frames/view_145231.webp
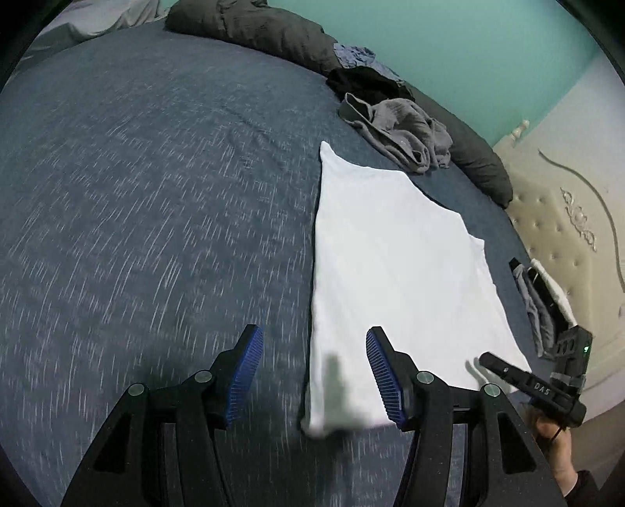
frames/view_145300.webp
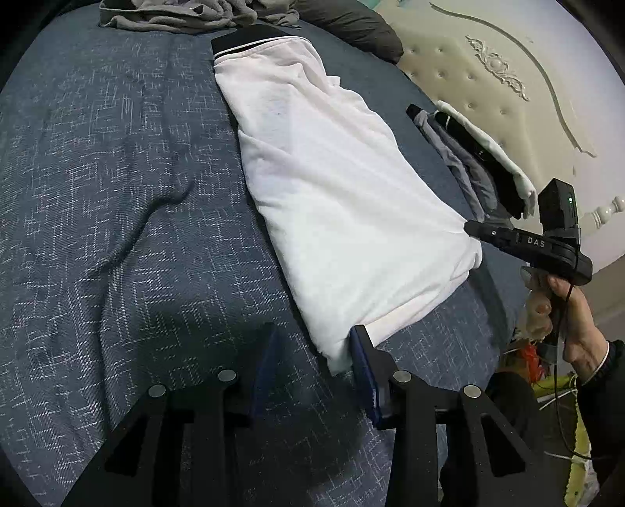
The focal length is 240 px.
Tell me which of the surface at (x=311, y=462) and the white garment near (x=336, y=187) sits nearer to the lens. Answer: surface at (x=311, y=462)
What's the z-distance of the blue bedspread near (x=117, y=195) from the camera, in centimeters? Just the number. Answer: 10.4
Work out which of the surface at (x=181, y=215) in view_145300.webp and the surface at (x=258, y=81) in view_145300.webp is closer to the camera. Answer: surface at (x=181, y=215) in view_145300.webp
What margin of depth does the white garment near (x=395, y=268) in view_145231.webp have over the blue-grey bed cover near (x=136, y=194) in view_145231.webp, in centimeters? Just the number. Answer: 11.7
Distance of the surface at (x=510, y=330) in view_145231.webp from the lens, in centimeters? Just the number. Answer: 37.5
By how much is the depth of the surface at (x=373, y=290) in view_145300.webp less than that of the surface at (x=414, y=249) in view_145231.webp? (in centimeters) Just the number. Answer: 17.1
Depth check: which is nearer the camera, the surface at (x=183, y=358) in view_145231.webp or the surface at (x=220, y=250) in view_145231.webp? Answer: surface at (x=183, y=358) in view_145231.webp
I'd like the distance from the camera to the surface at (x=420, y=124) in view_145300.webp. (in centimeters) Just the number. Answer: 50.0
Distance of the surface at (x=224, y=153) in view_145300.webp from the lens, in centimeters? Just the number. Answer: 16.4
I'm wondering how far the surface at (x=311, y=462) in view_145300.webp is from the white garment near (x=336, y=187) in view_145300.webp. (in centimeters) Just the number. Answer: 17.2
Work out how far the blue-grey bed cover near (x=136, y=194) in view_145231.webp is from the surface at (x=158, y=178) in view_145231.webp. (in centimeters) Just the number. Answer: 2.6
